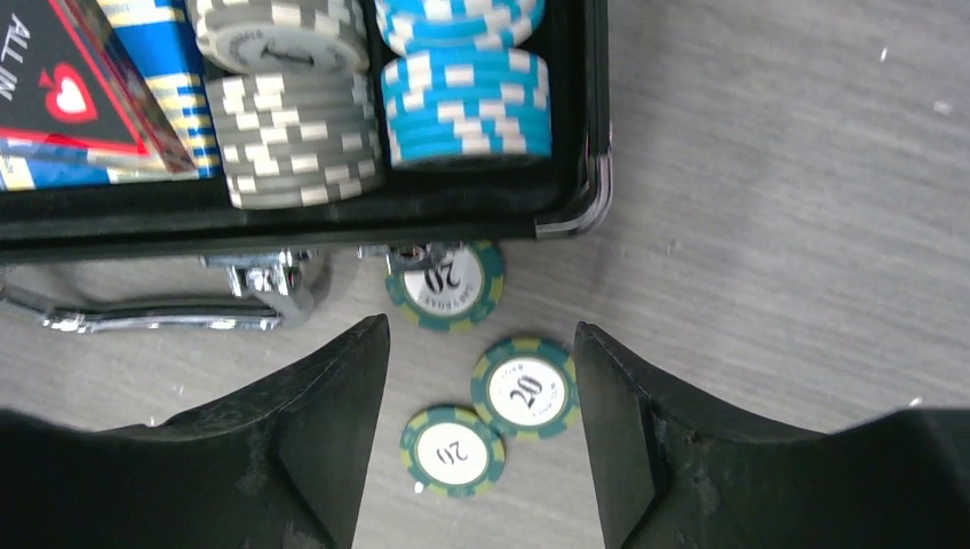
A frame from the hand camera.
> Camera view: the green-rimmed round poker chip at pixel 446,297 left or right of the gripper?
Left
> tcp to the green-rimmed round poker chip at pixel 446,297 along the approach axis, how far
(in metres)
0.018 m
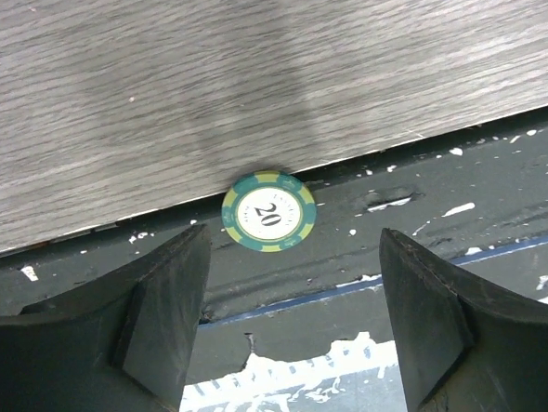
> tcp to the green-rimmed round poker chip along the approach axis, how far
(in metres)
0.019 m
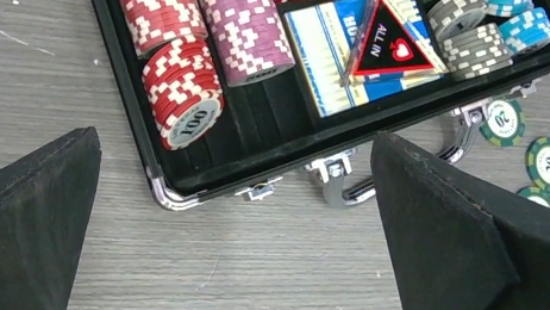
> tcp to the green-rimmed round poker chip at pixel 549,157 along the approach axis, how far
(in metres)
0.110 m
